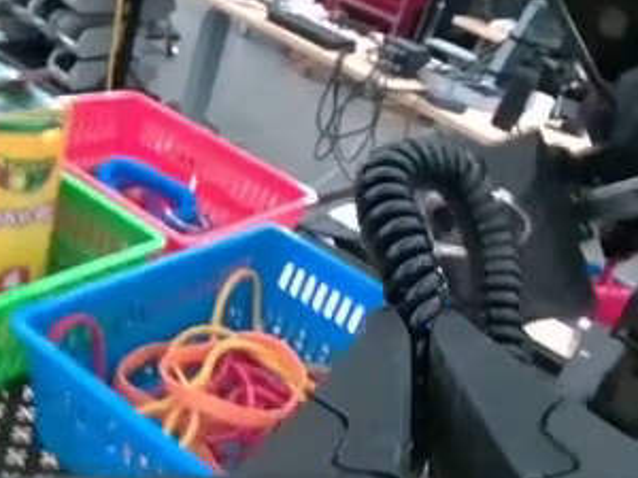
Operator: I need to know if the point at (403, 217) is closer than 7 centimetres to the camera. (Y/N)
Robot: N
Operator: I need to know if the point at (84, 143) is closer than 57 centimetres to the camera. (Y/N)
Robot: Y
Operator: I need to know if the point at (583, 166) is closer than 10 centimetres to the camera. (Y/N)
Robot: N
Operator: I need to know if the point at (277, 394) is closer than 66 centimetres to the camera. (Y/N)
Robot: Y
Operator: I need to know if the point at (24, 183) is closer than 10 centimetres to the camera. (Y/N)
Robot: N
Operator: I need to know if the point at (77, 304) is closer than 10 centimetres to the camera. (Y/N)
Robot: N
